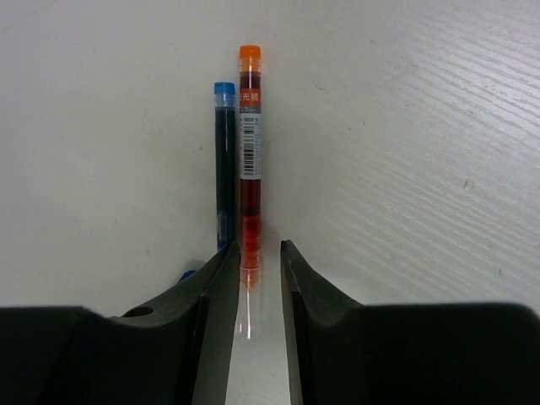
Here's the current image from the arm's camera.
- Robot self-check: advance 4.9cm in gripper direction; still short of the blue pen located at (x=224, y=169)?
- No.
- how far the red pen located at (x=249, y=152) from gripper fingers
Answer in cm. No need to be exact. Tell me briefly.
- 4cm.
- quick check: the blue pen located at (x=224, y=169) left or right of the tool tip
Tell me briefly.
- Left, no doubt.
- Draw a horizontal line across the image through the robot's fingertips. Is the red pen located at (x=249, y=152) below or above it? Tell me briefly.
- In the image, the red pen located at (x=249, y=152) is above the robot's fingertips.
